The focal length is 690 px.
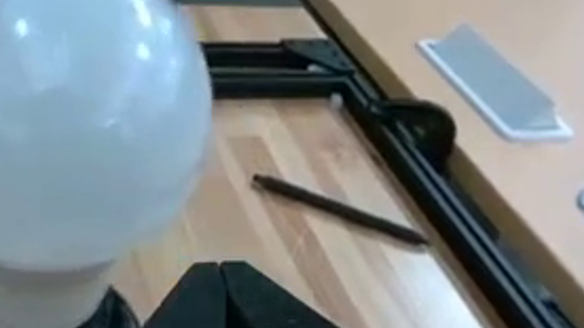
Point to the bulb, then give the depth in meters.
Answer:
(56, 96), 0.097 meters

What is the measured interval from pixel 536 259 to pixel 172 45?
51.4cm

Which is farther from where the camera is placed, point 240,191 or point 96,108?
point 240,191

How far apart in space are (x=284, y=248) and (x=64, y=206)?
39.8 cm

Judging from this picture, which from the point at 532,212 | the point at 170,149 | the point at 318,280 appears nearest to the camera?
the point at 170,149

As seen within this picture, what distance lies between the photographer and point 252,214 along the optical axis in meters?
0.514

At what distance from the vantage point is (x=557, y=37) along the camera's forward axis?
0.913m

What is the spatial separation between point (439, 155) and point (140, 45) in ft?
1.828

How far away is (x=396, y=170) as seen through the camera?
0.601 meters

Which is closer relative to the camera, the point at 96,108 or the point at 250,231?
the point at 96,108

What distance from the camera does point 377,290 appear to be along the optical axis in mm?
488

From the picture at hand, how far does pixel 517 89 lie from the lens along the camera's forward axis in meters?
0.718

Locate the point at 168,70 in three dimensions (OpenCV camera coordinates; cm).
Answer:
(-2.0, -1.5, 10.7)

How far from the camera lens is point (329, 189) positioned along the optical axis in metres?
0.560

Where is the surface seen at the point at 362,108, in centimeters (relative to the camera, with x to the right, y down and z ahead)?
(6.1, -5.0, 64.5)

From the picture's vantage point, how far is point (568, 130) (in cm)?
71.7

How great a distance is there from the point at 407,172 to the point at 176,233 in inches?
8.37

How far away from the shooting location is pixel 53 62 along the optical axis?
0.098 m
